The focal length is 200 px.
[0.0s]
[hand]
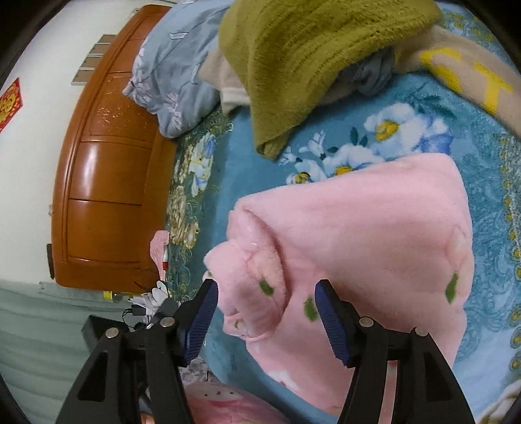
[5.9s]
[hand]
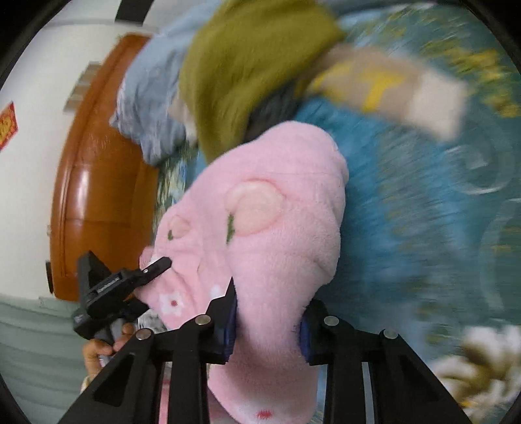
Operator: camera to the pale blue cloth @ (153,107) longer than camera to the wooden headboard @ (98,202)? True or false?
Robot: false
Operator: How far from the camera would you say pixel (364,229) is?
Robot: roughly 6.9in
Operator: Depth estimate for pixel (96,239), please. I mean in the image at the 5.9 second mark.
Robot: roughly 27.7in
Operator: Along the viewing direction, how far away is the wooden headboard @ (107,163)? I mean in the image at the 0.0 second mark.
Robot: roughly 24.1in
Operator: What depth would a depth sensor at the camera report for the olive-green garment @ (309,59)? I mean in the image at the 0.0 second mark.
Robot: roughly 6.0in
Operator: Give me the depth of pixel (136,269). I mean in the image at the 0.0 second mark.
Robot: roughly 29.5in
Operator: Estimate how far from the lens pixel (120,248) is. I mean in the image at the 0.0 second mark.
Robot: roughly 27.3in
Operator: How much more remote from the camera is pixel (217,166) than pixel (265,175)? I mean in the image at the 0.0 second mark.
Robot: roughly 5.4in
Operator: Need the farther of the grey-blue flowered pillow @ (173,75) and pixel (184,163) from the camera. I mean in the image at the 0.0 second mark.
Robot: pixel (184,163)
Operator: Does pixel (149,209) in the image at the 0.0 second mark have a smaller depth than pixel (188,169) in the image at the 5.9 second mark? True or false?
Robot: false
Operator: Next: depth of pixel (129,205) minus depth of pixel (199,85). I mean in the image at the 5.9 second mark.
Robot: roughly 22.5in
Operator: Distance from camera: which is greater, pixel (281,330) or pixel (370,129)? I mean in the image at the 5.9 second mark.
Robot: pixel (370,129)
